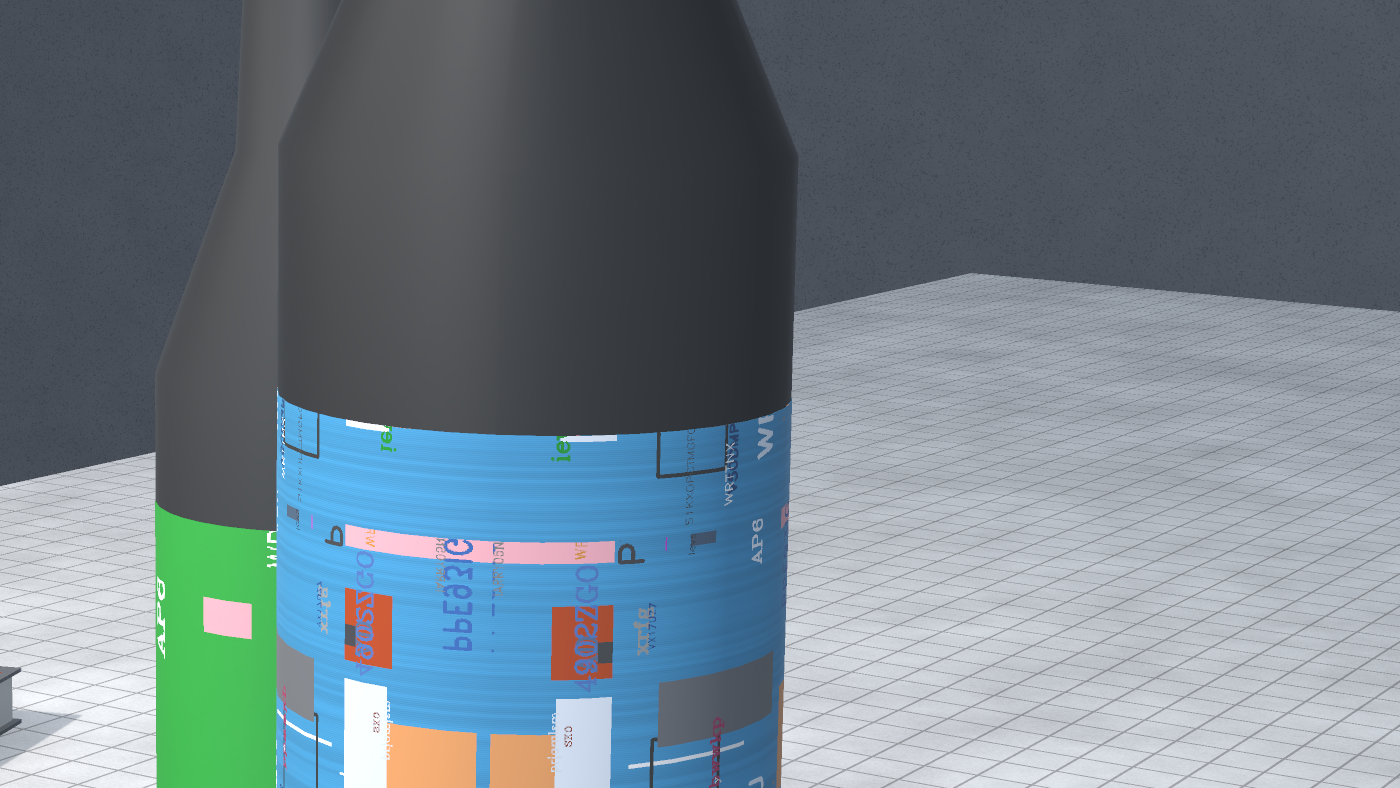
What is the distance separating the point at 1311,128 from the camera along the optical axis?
3680 millimetres

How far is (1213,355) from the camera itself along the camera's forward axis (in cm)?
154.9

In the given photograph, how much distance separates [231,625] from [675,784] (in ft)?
0.398

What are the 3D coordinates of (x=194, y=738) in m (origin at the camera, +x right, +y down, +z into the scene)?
(-0.088, 0.060, 0.536)

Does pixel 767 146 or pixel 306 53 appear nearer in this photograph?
pixel 767 146

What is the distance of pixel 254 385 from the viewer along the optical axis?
521 millimetres

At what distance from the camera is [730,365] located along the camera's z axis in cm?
43.2

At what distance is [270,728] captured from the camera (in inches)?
20.82

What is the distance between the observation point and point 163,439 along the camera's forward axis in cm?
53.7

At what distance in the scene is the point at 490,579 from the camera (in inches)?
16.68

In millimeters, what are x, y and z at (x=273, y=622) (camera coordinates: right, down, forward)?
(-73, 39, 526)

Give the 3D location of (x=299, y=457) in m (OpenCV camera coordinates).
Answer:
(-0.057, 0.009, 0.440)

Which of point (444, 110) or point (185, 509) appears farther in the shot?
point (185, 509)

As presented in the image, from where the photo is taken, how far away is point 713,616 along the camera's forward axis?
0.436 meters

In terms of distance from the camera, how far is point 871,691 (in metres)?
0.879

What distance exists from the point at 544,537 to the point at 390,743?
3.8 cm

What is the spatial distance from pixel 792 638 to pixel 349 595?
51.5 cm

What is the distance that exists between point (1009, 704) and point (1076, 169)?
9.727ft

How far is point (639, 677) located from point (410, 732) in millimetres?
33

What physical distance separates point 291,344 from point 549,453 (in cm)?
4.5
